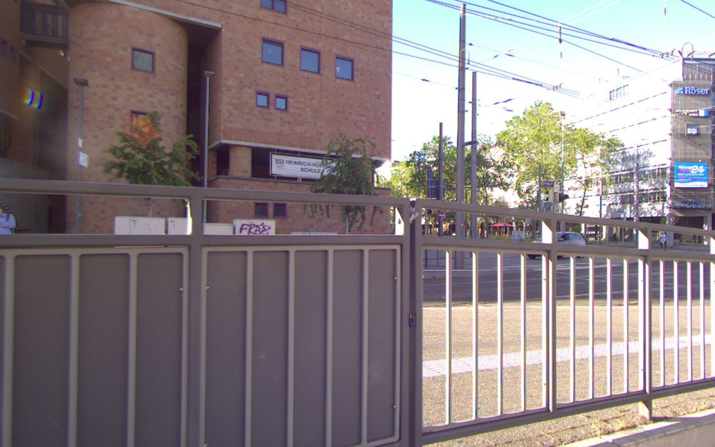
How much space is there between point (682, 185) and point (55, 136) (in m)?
74.3

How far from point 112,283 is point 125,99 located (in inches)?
781

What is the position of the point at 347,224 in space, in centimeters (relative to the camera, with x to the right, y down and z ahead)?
(-52, 3, 2736)

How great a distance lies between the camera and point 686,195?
6186cm

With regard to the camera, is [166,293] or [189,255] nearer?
[166,293]

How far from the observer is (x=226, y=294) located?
9.91 metres

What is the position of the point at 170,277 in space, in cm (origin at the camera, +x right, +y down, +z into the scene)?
(-399, 110, 1063)

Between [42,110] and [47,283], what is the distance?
38.8m

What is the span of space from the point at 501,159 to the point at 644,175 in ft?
79.3

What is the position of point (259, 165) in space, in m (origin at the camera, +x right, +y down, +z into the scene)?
(-7.71, -4.41, 38.63)

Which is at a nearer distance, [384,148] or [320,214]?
[320,214]

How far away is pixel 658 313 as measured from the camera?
5.88 meters

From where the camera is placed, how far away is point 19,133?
36.2m

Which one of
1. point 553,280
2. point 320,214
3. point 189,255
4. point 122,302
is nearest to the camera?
point 122,302

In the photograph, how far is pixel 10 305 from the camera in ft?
27.8

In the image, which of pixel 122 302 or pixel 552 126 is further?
pixel 552 126

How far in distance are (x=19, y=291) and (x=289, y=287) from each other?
5055 millimetres

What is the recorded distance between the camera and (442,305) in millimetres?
8327

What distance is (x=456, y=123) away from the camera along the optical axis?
17973mm

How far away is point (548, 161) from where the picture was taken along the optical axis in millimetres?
62517

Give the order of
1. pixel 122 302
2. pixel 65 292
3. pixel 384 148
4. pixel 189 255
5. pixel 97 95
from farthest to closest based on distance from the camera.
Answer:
pixel 384 148
pixel 97 95
pixel 189 255
pixel 65 292
pixel 122 302

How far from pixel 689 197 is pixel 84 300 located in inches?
2881

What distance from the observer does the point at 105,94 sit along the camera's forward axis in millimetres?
26600
